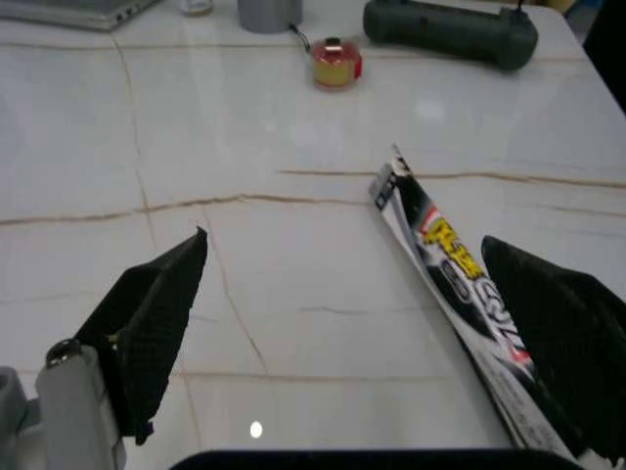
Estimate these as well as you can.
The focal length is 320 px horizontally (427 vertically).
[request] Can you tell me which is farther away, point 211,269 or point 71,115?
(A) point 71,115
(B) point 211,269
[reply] A
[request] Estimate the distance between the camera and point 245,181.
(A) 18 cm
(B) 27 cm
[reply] B
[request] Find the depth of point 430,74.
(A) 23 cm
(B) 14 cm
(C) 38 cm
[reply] C
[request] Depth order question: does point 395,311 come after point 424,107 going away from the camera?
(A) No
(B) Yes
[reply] A
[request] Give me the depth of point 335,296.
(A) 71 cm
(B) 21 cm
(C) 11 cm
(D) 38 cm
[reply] B
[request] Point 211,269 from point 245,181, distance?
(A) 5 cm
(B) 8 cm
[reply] B
